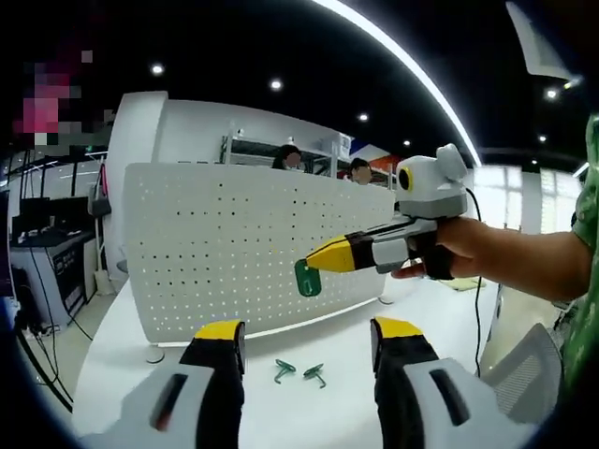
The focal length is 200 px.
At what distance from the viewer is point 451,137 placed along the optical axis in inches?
126.52

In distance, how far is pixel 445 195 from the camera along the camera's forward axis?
0.491 ft

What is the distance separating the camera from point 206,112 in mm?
2225

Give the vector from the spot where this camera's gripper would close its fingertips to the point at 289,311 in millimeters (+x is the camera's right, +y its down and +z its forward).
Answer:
(-33, 148, 320)

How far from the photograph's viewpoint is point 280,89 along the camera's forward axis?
2.496m

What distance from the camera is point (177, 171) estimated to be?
28.4 centimetres

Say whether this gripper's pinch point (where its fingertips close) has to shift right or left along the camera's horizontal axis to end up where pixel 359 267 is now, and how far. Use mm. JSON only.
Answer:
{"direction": "right", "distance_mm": 54}

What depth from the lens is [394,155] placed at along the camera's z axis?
4672 millimetres

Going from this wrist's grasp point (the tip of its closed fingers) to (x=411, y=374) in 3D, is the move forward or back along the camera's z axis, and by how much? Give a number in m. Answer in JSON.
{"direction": "back", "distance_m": 0.076}

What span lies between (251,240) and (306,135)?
10.637 ft

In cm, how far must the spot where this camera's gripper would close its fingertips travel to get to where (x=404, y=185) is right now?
15.9

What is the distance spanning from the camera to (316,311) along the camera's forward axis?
48.9 cm

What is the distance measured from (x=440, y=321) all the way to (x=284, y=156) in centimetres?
157.8

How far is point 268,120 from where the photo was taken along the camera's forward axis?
276.6 cm

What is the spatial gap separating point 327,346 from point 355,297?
213mm

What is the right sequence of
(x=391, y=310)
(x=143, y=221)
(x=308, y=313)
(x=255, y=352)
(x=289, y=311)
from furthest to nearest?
(x=391, y=310)
(x=308, y=313)
(x=289, y=311)
(x=255, y=352)
(x=143, y=221)

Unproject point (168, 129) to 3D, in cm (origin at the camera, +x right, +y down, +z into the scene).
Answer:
(-185.9, -135.6, 196.5)

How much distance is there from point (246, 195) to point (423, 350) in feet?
1.171

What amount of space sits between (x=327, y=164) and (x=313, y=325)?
303.1cm

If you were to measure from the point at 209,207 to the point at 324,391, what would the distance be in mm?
384

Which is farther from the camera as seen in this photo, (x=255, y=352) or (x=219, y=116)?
(x=219, y=116)

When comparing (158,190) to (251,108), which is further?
(251,108)

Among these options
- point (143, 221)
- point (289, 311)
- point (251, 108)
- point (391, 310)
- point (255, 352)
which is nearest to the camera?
point (143, 221)

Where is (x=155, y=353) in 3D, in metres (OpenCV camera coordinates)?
(-0.307, 0.257, 0.259)

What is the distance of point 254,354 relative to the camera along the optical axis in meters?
0.341

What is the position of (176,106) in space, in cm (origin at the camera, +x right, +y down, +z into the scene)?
(-181.2, -174.0, 195.4)

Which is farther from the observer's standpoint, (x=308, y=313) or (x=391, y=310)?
(x=391, y=310)
